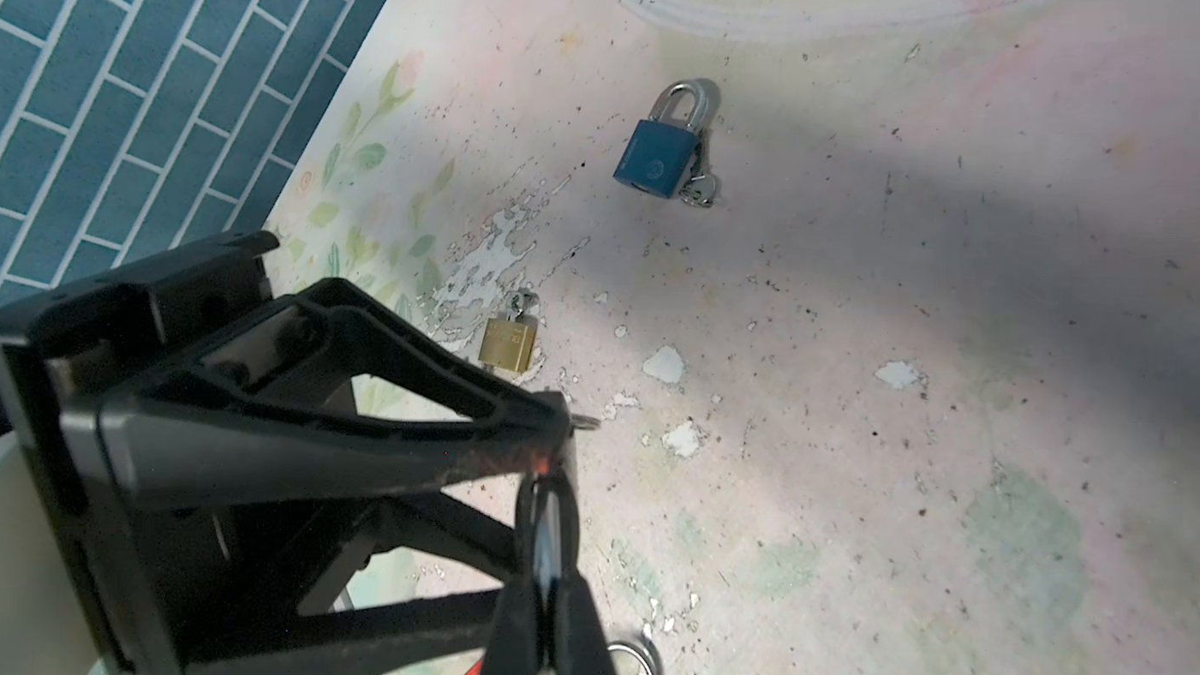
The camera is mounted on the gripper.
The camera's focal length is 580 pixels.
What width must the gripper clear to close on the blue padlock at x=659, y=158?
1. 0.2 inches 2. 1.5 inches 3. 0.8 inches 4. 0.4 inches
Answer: 2.
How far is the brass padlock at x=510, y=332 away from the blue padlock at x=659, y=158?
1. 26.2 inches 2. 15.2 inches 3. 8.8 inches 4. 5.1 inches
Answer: 4.
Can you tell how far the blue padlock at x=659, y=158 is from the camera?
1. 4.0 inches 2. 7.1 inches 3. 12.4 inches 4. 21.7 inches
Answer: 3.
